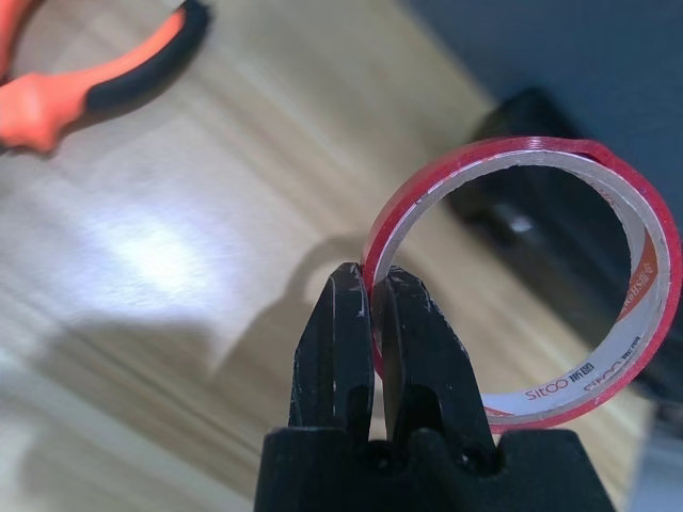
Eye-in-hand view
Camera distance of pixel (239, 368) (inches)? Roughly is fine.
approx. 6 inches
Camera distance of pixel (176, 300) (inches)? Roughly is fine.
approx. 6 inches
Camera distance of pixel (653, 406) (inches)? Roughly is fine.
approx. 10 inches
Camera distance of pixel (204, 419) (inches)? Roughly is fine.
approx. 6 inches
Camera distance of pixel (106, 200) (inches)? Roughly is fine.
approx. 6 inches
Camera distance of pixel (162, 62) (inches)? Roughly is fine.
approx. 7 inches
